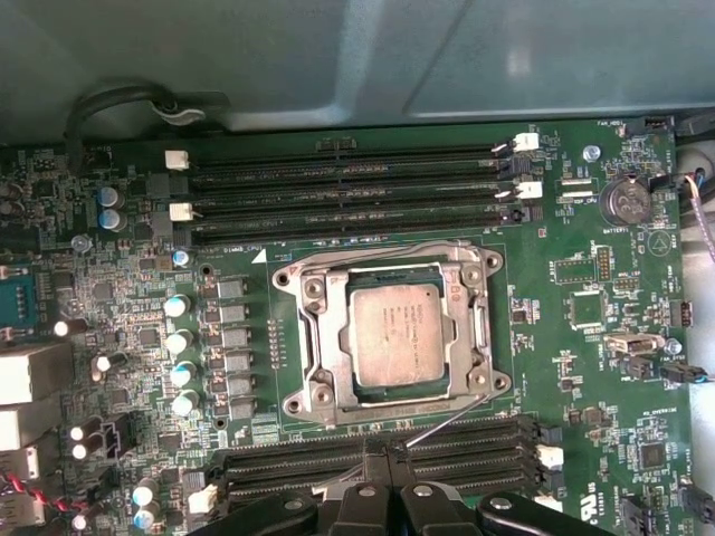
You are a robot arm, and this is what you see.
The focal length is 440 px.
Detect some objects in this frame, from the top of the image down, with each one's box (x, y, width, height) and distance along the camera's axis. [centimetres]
black cable: [65, 85, 113, 89], 15.4 cm
green computer motherboard: [0, 119, 696, 416], 19.1 cm
silver cylindrical capacitor: [0, 182, 23, 18], 17.5 cm
silver cylindrical capacitor: [97, 186, 28, 23], 17.6 cm
silver cylindrical capacitor: [0, 201, 25, 16], 17.5 cm
silver cylindrical capacitor: [98, 209, 29, 23], 17.7 cm
silver cylindrical capacitor: [172, 250, 21, 18], 17.9 cm
silver cylindrical capacitor: [163, 294, 28, 24], 17.9 cm
silver cylindrical capacitor: [54, 318, 34, 19], 17.2 cm
silver cylindrical capacitor: [165, 329, 28, 26], 17.9 cm
silver cylindrical capacitor: [96, 352, 32, 21], 17.3 cm
silver cylindrical capacitor: [170, 361, 27, 26], 17.9 cm
silver cylindrical capacitor: [172, 390, 28, 27], 18.0 cm
silver cylindrical capacitor: [69, 415, 33, 26], 17.8 cm
silver cylindrical capacitor: [72, 432, 32, 28], 17.4 cm
red wire: [6, 473, 79, 40], 15.8 cm
silver cylindrical capacitor: [132, 478, 27, 29], 18.0 cm
silver cylindrical capacitor: [133, 501, 28, 29], 18.0 cm
silver cylindrical capacitor: [72, 501, 32, 31], 17.4 cm

